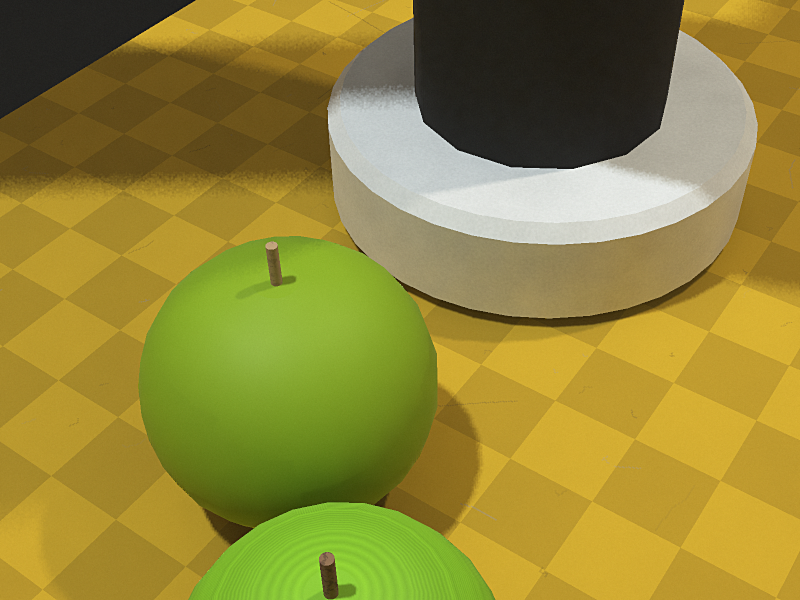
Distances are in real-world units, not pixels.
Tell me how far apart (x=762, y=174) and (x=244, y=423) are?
0.210m

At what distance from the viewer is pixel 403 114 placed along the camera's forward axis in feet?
1.035

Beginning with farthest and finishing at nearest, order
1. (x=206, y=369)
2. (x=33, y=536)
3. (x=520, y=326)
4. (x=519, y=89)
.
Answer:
(x=520, y=326) → (x=519, y=89) → (x=33, y=536) → (x=206, y=369)

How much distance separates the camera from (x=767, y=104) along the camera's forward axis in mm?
376

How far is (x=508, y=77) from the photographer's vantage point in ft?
0.910

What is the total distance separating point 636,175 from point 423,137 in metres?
0.061

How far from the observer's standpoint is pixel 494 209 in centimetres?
28.3

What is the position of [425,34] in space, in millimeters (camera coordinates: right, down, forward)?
(7, -72, 291)

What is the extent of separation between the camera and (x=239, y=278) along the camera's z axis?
22.6cm

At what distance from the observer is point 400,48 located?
0.342 meters

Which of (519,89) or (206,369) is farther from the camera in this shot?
(519,89)

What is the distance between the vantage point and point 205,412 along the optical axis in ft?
0.708

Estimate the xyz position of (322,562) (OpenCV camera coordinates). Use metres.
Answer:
(-0.012, 0.041, 0.169)

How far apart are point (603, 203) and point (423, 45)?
66 mm

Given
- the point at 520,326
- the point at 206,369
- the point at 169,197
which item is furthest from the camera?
the point at 169,197

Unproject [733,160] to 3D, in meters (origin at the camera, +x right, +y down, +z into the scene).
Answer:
(0.092, -0.039, 0.297)

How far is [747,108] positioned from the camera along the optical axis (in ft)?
1.033

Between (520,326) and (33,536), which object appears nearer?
(33,536)

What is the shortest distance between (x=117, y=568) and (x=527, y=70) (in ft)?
0.516

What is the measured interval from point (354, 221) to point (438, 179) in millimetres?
34

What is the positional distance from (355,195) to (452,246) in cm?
3.6

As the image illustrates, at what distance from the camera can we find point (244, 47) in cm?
41.2

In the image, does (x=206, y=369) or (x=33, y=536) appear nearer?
(x=206, y=369)
